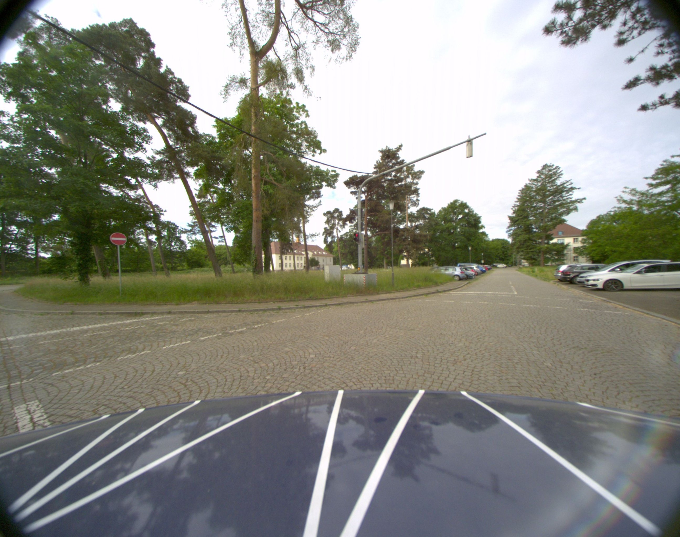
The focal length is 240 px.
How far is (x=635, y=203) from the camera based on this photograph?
752 inches

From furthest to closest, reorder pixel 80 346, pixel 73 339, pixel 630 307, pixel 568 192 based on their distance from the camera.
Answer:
pixel 568 192, pixel 630 307, pixel 73 339, pixel 80 346

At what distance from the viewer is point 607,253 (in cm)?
2126

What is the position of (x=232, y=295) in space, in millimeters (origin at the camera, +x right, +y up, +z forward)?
(-5077, -1108, 11087)

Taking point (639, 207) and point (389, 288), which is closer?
point (389, 288)

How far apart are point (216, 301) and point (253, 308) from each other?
191 centimetres

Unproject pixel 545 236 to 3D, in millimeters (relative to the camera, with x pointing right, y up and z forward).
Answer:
(58664, 10053, 68588)

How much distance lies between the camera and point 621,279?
12.4 metres

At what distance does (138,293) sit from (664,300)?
22545 millimetres

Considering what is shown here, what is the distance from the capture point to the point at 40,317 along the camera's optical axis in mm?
9427

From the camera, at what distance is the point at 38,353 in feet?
17.1

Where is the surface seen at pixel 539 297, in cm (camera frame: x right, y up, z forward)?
(933, -127, 1126)

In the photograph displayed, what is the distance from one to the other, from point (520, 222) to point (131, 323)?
88834mm

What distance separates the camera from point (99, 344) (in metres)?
5.74

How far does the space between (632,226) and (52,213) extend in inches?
1371

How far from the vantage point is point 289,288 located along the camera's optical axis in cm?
1169

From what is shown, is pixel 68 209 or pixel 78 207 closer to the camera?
pixel 78 207

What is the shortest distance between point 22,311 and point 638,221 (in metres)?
39.9

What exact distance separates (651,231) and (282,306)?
86.8 feet

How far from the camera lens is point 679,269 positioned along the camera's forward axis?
11458mm

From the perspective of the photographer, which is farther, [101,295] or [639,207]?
[639,207]

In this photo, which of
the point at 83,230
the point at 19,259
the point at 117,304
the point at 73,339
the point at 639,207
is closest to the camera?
the point at 73,339

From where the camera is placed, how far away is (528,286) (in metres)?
16.6
